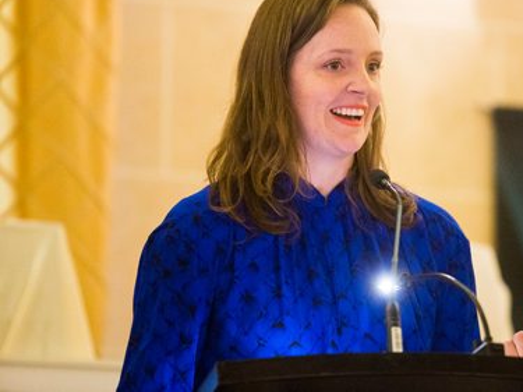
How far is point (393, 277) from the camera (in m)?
3.93
